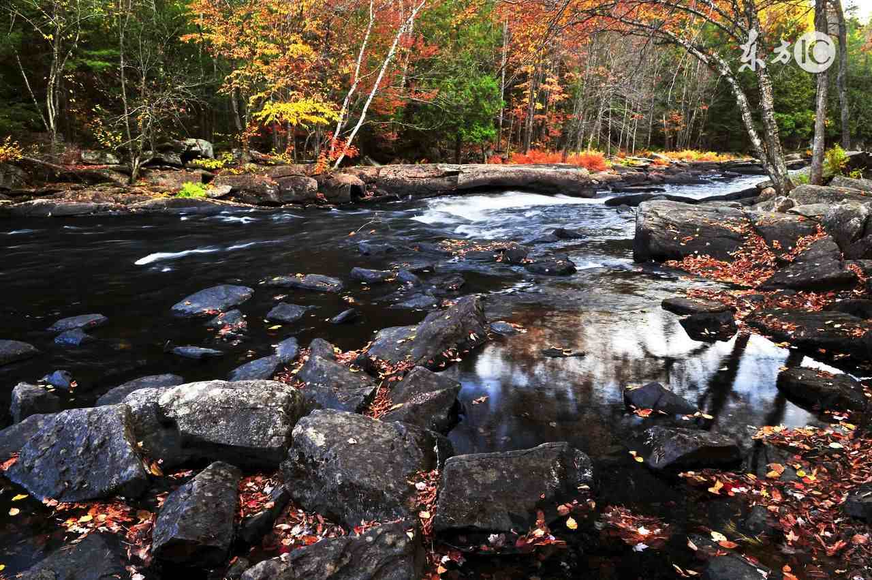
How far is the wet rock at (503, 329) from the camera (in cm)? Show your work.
Opposite edges: (489, 328), (517, 328)
True size: about 38.6 cm
Size in the image = 517 - 489 = 28 px
Focal length: about 490 px
Depth = focal length * true size / size in the image = 490 * 38.6 / 28 = 675.5 cm
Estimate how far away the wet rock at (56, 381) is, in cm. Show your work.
Opposite edges: (41, 379), (75, 384)
True size: about 37.5 cm
Size in the image = sqrt((75 - 41)^2 + (384 - 379)^2) = 34 px
Depth = focal length * true size / size in the image = 490 * 37.5 / 34 = 540.4 cm
